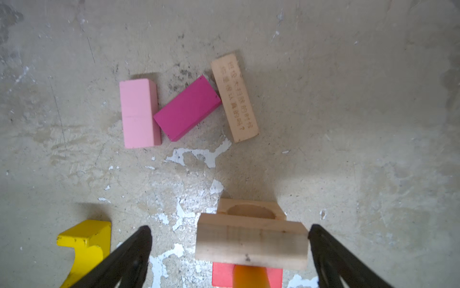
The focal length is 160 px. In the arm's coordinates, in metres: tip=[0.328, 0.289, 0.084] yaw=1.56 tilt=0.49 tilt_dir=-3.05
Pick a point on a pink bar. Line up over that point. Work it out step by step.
Pink bar: pixel (138, 91)
Going straight down, the gripper lands at: (229, 221)
Error right in the image ≈ -0.087 m
Error up in the image ≈ 0.097 m
Image right, in the arm's axes = (cos(yaw), sin(yaw)) = (cos(1.56), sin(1.56)) = (0.011, 1.000)
Image up, in the arm's axes = (-sin(yaw), cos(yaw)) = (-1.000, 0.011)
Move = error right × image right + error up × image up = -0.087 × (0.011, 1.000) + 0.097 × (-1.000, 0.011) = (-0.098, -0.086) m
New position = tip + move = (0.328, 0.289) + (-0.098, -0.086) = (0.230, 0.203) m
Length of the move = √((-0.098)² + (-0.086)²) = 0.130 m
Already lined up (within 0.02 m)? 0.130 ≥ 0.02, so no
